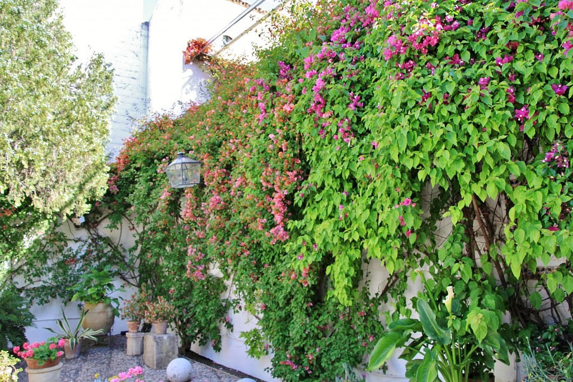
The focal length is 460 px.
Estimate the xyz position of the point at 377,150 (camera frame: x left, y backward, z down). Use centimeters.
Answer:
(-64, -326, -29)

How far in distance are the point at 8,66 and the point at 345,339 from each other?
4559 mm

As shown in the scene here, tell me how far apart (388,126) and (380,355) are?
153 centimetres

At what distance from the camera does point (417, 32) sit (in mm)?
3037

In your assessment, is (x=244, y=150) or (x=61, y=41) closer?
(x=244, y=150)

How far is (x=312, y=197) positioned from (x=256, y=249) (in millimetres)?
1145

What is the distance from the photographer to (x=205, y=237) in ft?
18.8

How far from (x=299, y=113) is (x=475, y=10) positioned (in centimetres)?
164

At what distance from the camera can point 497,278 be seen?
334cm

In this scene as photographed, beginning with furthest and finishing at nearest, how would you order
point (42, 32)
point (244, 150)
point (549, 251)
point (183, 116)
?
point (183, 116), point (42, 32), point (244, 150), point (549, 251)

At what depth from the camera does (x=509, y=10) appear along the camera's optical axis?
9.93 feet

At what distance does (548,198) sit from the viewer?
2.69 meters

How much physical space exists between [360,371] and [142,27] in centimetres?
776

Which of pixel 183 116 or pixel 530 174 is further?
pixel 183 116

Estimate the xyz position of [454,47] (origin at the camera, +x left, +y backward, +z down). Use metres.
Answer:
(-1.08, -2.97, -0.93)

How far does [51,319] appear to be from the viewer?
691 centimetres

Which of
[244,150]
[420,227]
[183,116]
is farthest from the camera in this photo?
[183,116]

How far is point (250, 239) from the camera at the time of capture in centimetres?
481

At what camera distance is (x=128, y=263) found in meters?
7.25

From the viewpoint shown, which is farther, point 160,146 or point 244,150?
point 160,146

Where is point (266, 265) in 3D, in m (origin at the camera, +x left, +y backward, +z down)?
(0.20, -4.67, 0.76)

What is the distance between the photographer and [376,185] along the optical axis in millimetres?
3328

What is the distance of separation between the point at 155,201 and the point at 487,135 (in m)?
4.76
